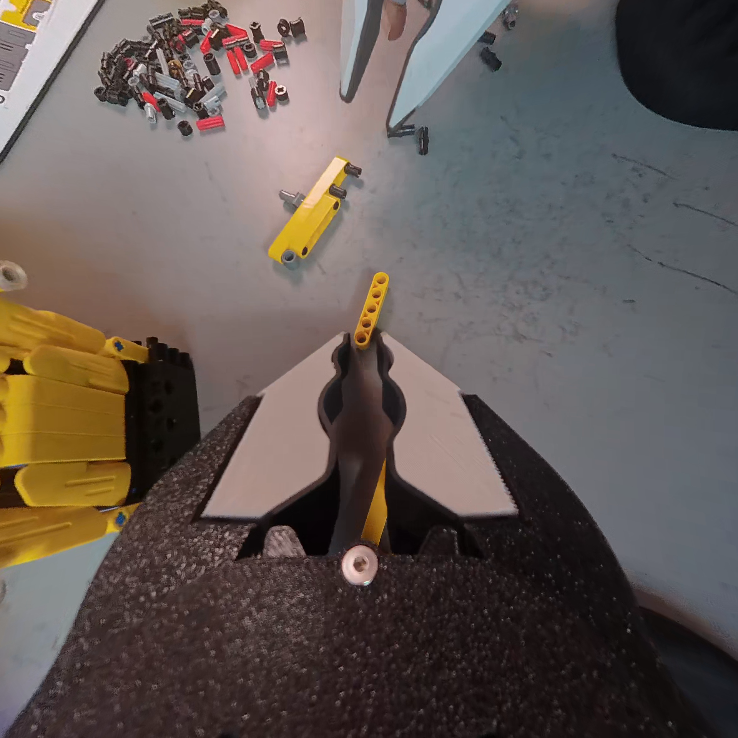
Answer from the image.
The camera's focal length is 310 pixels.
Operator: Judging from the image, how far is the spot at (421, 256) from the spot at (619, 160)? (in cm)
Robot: About 12.2 cm.
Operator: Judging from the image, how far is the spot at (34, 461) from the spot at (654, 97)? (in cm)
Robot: About 31.6 cm.
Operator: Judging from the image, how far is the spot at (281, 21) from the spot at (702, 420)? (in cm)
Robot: About 32.6 cm.
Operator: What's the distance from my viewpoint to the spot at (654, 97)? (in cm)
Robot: About 17.2 cm.
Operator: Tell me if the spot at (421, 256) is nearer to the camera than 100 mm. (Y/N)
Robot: N.
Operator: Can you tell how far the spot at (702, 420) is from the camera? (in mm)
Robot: About 138 mm.
